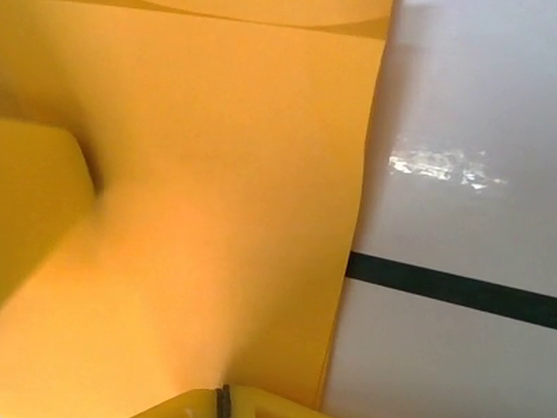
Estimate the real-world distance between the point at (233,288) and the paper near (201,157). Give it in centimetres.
That's roughly 2.3 centimetres.
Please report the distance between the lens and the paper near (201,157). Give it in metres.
The paper near (201,157) sits about 0.091 metres away.
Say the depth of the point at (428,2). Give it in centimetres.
It's 7.5 centimetres away.
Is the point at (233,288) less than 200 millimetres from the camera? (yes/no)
Yes.
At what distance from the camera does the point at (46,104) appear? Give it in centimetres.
10.5 centimetres or so.
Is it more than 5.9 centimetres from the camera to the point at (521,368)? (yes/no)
Yes.
